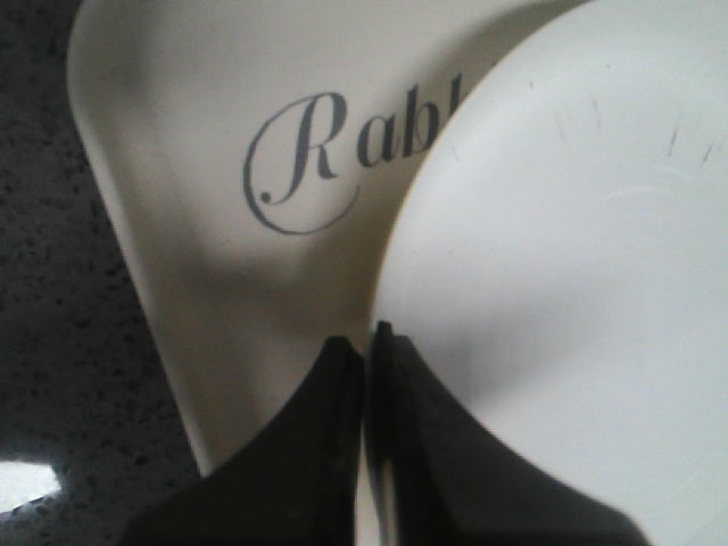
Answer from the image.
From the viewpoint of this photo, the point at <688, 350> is seventeen centimetres away.
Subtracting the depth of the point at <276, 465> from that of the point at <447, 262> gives seven centimetres.
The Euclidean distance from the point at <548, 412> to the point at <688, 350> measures five centimetres.
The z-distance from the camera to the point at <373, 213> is fourteen centimetres.
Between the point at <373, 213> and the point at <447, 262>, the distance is two centimetres.
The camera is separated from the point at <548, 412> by sixteen centimetres.
